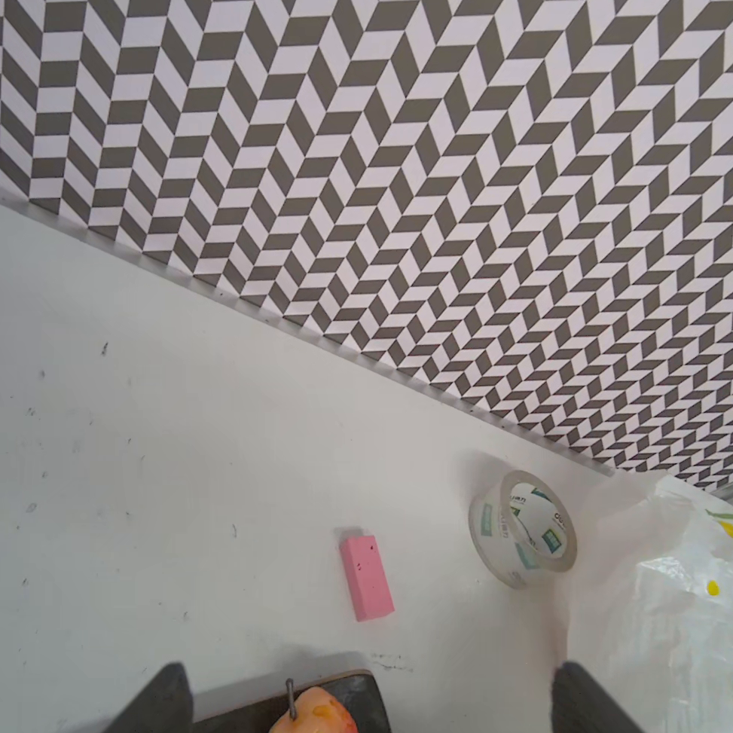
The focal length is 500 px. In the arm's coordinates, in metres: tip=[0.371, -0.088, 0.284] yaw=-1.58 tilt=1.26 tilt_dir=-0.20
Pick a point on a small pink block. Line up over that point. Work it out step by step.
Small pink block: pixel (359, 548)
Spot straight below the gripper: below the picture
Offset right in the picture: about 0.159 m
Offset up in the picture: about 0.169 m
Picture right, in the arm's axes = (cos(yaw), sin(yaw)) = (cos(-1.58), sin(-1.58)) = (-0.009, -1.000)
Picture up, in the arm's axes = (-sin(yaw), cos(yaw)) = (1.000, -0.009)
Move = offset right * picture right + offset up * picture up = 0.159 * (-0.009, -1.000) + 0.169 * (1.000, -0.009) = (0.168, -0.161) m
Target = tip + move = (0.371, -0.088) + (0.168, -0.161) = (0.539, -0.249) m
Length of the move = sqrt(0.168^2 + (-0.161)^2) = 0.233 m
Already lined up (within 0.02 m)? 0.233 >= 0.02, so no
